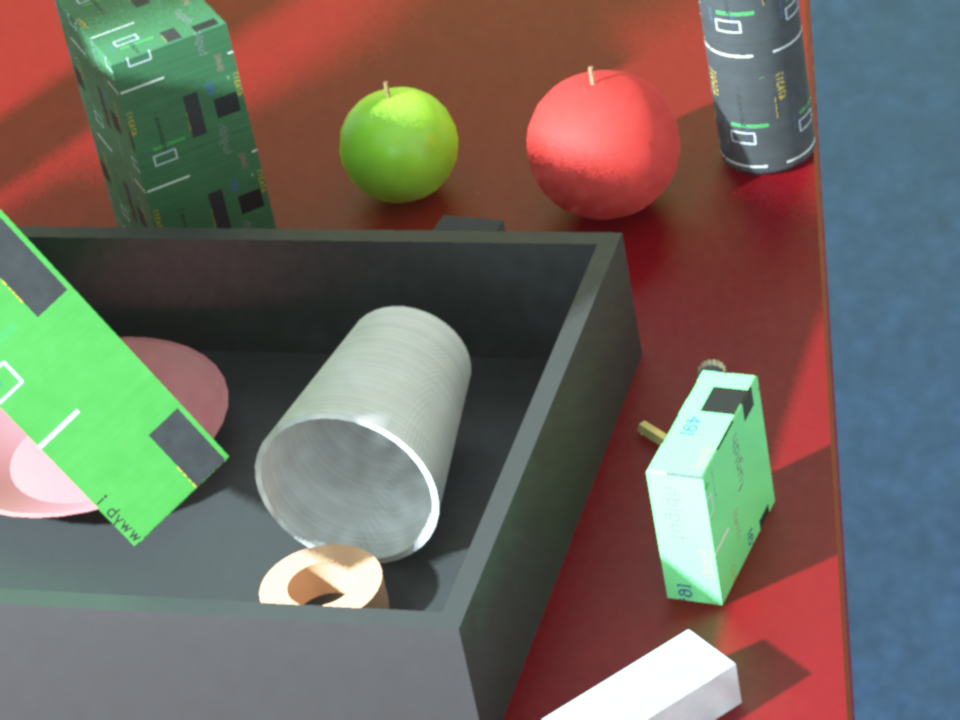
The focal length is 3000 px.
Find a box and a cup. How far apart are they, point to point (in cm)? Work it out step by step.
Box: pixel (166, 113), depth: about 158.8 cm
Cup: pixel (356, 464), depth: about 146.7 cm
Gap in the image plane: about 21.0 cm
Depth gap = 158.8 - 146.7 = 12.1 cm
Distance = sqrt(gap in the image plane^2 + depth gap^2) = sqrt(21.0^2 + 12.1^2) = 24.2 cm
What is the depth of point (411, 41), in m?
1.85
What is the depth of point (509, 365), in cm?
154.2
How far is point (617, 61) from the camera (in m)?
1.78
